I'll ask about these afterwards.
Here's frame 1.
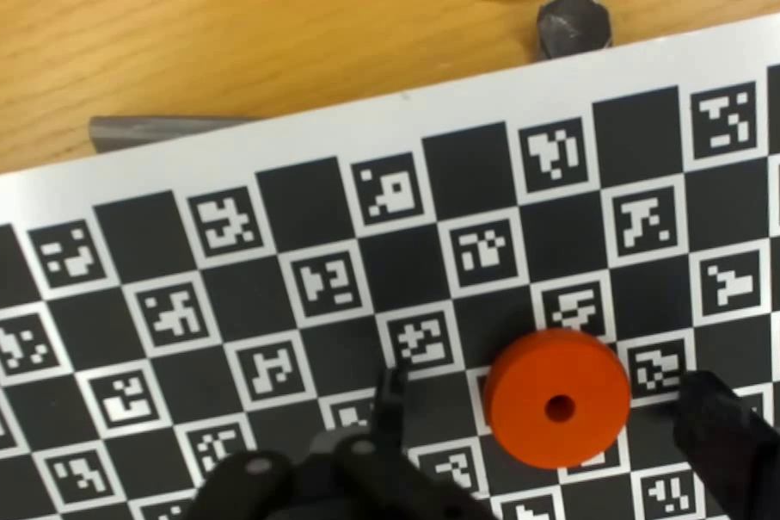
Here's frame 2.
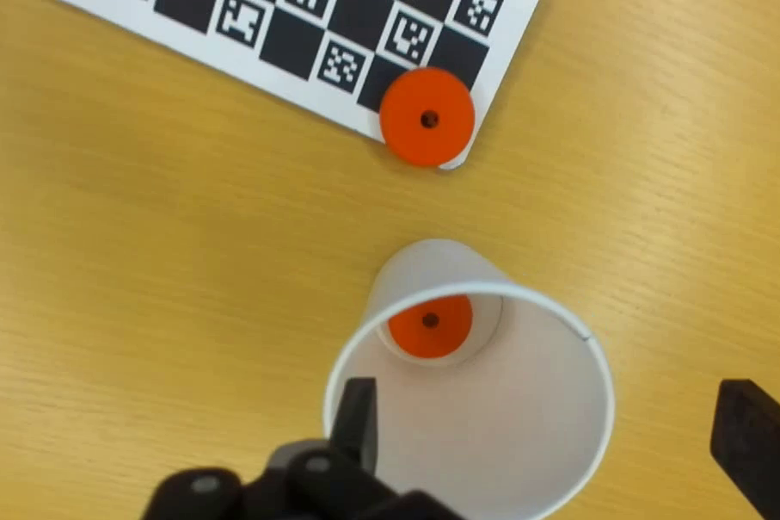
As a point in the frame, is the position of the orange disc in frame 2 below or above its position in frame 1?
Above
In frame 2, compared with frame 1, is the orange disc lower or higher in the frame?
Higher
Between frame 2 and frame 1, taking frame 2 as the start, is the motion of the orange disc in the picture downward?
Yes
